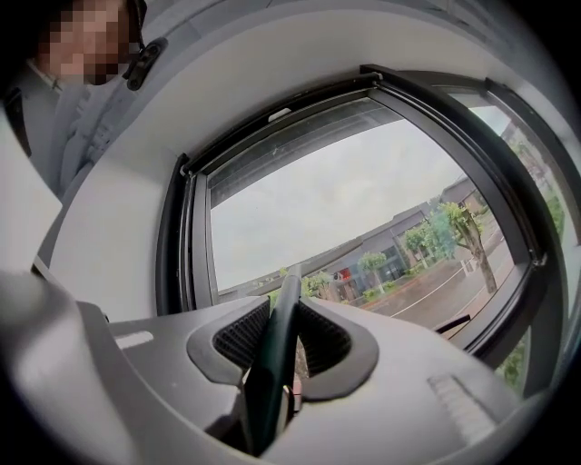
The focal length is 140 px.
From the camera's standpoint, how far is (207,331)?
4.5cm

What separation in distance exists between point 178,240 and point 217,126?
18.00 inches

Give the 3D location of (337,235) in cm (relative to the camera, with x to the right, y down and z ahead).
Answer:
(11.3, 1.5, 31.0)

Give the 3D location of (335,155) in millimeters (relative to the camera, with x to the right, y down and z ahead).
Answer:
(138, -218, 366)

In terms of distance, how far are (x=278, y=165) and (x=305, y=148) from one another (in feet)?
0.348

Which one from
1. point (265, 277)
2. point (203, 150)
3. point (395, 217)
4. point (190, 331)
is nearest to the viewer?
point (190, 331)

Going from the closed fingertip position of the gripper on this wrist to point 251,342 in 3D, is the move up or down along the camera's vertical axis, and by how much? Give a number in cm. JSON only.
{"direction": "down", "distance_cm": 1.8}

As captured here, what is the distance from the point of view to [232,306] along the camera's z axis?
7.5 cm

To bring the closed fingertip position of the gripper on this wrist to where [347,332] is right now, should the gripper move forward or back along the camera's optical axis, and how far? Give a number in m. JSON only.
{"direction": "back", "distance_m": 0.056}

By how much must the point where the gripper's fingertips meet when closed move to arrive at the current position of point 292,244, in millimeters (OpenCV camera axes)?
(17, -14, 236)

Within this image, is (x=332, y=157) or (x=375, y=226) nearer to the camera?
(x=375, y=226)

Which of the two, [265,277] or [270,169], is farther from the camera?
[270,169]

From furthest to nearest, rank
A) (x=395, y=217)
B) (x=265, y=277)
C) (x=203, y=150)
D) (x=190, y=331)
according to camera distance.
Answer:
1. (x=203, y=150)
2. (x=265, y=277)
3. (x=395, y=217)
4. (x=190, y=331)

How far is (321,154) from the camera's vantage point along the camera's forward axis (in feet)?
1.255

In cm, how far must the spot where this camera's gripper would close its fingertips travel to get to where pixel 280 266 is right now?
23.4

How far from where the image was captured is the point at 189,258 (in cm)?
30.5

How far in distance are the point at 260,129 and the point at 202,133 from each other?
26.9 cm

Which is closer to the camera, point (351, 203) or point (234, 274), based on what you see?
point (351, 203)

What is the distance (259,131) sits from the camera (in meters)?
0.385

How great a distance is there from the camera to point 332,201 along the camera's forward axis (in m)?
0.336

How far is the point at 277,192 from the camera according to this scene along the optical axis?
1.315ft

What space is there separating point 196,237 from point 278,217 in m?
0.243

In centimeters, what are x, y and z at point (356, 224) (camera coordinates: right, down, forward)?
(15.7, -1.1, 30.1)

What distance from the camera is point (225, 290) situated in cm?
35.7

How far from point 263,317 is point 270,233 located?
29.1 centimetres

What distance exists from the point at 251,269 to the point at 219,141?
426mm

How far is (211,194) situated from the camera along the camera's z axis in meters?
0.488
